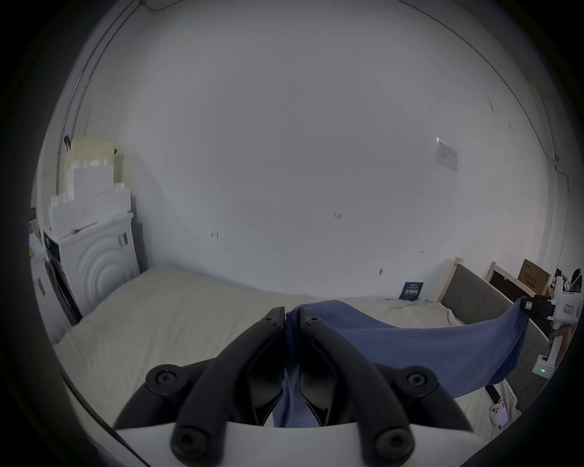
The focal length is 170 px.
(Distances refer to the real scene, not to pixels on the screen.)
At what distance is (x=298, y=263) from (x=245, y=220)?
0.361 meters

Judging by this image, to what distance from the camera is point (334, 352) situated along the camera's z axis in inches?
2.37

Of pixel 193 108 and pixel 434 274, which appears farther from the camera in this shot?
pixel 434 274

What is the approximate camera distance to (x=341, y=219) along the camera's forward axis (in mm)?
858

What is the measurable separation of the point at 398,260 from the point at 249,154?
102.4 centimetres

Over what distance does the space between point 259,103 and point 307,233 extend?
2.379 ft

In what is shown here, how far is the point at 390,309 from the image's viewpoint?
84.1cm

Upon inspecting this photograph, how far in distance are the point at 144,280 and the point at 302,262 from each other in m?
0.925

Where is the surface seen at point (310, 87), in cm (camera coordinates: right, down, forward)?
(8.8, -73.9, 66.2)

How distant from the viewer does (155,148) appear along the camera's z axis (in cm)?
76.5

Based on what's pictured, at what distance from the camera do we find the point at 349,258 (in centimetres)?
91.4

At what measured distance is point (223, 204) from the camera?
856mm

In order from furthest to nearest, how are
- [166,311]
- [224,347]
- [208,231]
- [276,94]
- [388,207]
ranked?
[208,231] → [388,207] → [276,94] → [166,311] → [224,347]

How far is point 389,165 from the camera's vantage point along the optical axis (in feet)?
2.507

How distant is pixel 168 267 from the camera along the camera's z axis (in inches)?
35.84

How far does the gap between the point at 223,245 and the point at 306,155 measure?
649mm

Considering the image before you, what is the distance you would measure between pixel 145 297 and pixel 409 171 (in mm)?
1529

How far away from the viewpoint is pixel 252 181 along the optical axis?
2.691ft

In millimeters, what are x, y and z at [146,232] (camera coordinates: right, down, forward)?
(-1016, -12, 924)

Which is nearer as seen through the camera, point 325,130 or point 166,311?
point 166,311

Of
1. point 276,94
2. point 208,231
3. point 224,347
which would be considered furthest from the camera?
point 208,231

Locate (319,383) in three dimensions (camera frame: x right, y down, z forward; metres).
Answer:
(0.014, 0.076, 0.066)

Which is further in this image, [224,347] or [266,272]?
[266,272]
